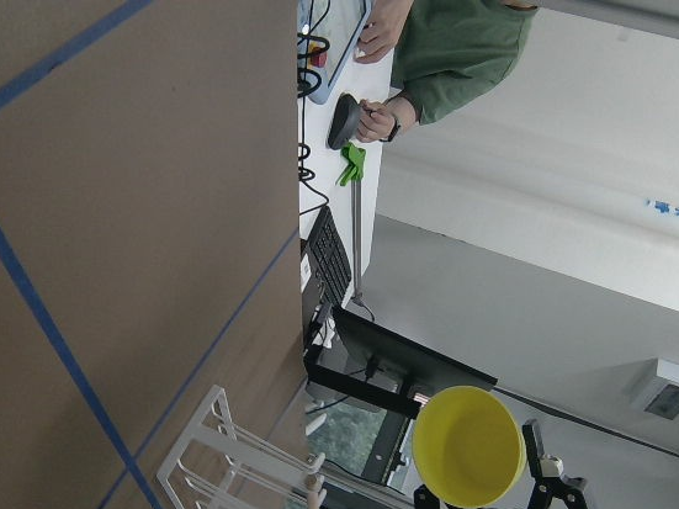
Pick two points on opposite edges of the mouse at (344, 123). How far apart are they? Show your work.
True span ≈ 10.5 cm
Opposite edges: (337, 149), (352, 97)
Span in the image = √((352 − 337)² + (149 − 97)²) = 54 px
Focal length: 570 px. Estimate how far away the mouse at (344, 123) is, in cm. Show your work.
Depth = focal length × true span ÷ span in the image = 570 × 10.5 ÷ 54 = 110.8 cm
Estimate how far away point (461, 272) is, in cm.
250.9
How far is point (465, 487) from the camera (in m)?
0.55
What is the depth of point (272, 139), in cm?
64.2
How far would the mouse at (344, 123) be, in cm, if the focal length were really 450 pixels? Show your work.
Depth = focal length × true span ÷ span in the image = 450 × 10.5 ÷ 54 = 87.5 cm
